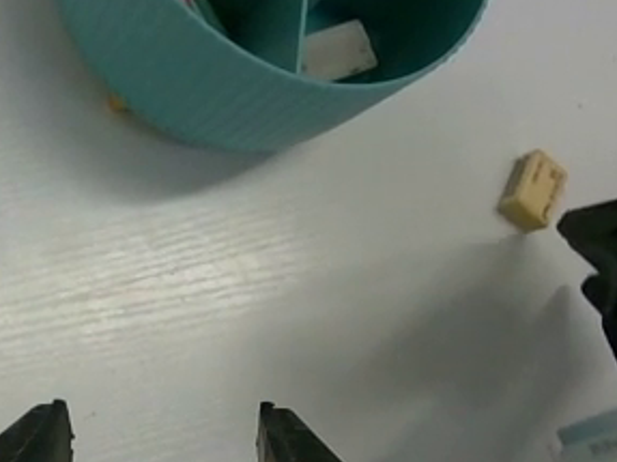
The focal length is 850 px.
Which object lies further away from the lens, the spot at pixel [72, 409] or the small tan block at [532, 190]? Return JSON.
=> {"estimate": "small tan block at [532, 190]"}
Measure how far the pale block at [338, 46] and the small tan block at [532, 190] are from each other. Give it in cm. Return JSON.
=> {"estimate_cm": 13.1}
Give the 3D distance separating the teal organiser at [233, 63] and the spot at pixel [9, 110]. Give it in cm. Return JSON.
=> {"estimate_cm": 10.1}
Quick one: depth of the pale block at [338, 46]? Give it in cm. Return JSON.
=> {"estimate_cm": 34.6}
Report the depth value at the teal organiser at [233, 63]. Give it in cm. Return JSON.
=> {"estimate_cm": 26.3}
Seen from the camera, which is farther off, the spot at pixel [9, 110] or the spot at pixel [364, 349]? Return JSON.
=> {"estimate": "spot at pixel [364, 349]"}
